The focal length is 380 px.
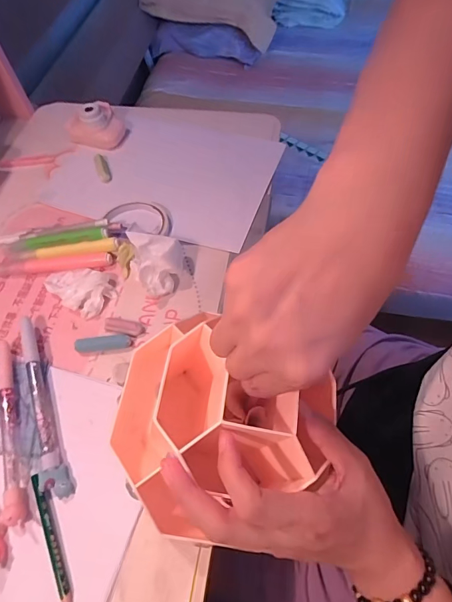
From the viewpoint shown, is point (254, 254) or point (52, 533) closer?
point (254, 254)

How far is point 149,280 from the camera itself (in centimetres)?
41.2

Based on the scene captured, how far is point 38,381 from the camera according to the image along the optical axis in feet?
1.246

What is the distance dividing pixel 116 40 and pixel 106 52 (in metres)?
0.059

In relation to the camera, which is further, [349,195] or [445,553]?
[445,553]

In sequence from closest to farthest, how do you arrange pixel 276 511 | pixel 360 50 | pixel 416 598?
pixel 276 511 → pixel 416 598 → pixel 360 50

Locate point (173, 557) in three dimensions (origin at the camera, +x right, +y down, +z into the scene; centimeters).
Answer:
(-4.2, 20.3, 29.9)

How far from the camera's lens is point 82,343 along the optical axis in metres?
0.392

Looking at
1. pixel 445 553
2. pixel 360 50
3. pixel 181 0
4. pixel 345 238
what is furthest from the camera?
pixel 360 50

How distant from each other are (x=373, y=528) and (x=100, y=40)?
151.8 cm

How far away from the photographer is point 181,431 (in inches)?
12.73

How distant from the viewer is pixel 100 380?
38.1cm

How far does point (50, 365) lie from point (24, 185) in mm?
282

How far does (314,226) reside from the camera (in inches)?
6.85

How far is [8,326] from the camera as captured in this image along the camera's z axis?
1.375 feet

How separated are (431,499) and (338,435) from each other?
0.144m

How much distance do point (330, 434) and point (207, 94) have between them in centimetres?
120.9

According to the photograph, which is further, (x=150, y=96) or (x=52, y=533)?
(x=150, y=96)

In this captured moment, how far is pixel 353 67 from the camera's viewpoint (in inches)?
49.66

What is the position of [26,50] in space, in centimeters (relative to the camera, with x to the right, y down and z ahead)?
(-64.9, -81.6, 123.5)

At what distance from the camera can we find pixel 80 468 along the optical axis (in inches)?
13.39

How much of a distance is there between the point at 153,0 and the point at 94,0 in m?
0.177

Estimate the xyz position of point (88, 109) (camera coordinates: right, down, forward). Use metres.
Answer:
(-0.193, -0.268, 0.532)
